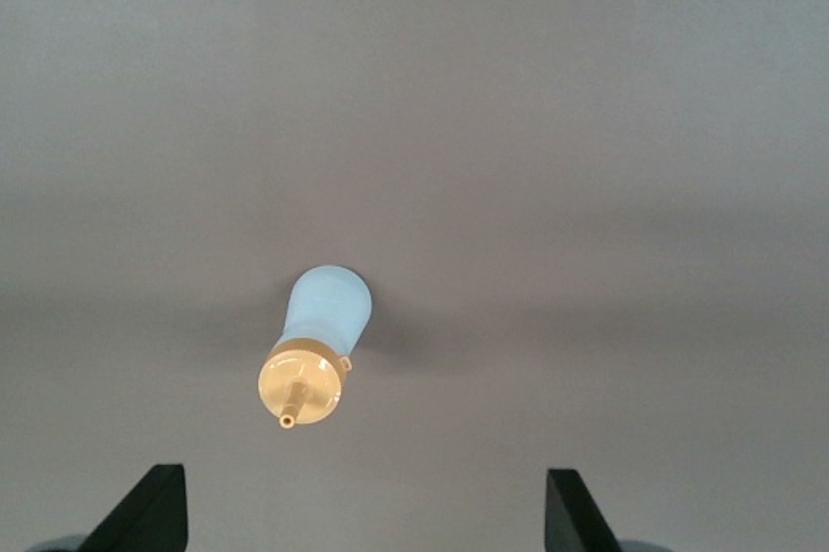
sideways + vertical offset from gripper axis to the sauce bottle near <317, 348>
Left by 0.047 metres and down by 0.025 metres.
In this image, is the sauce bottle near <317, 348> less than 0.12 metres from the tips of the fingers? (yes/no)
No.
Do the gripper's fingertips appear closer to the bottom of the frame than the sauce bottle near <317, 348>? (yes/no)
Yes.
